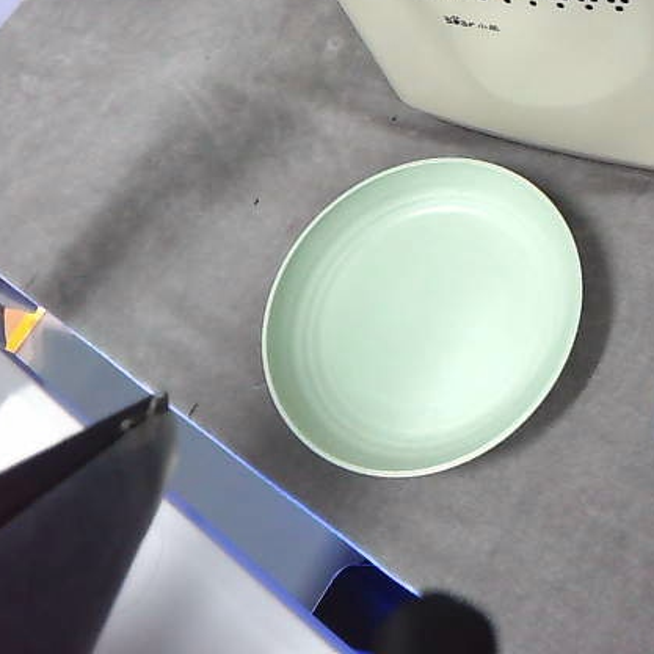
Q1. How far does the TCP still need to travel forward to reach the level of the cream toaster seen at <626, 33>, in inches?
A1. 8.3 inches

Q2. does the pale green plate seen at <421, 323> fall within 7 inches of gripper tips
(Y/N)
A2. N

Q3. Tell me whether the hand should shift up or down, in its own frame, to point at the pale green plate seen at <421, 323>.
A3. down

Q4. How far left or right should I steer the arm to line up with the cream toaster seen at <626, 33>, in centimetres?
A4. 8.9 centimetres right

